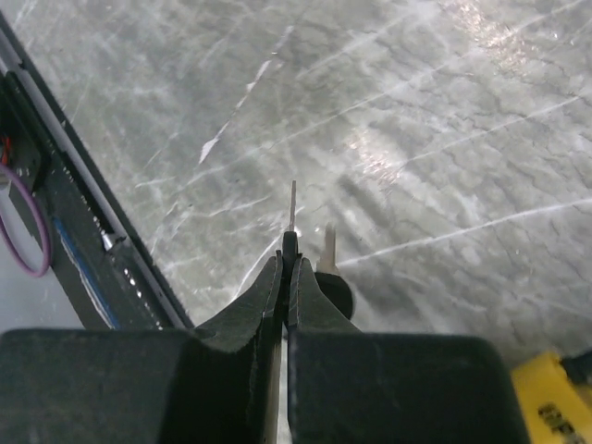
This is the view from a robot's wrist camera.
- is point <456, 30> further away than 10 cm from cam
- Yes
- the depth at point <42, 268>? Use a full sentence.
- As far as I can tell, point <42, 268> is 40.9 cm from the camera.
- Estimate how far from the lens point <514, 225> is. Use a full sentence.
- From where the picture was taken, point <514, 225> is about 15.8 cm away.
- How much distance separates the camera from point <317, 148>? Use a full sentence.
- The distance between the camera and point <317, 148> comes out to 20.4 cm.
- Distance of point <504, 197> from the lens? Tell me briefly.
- The camera is separated from point <504, 197> by 15.8 cm.
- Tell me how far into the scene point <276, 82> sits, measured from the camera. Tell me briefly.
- From the lens, point <276, 82> is about 21.1 cm away.
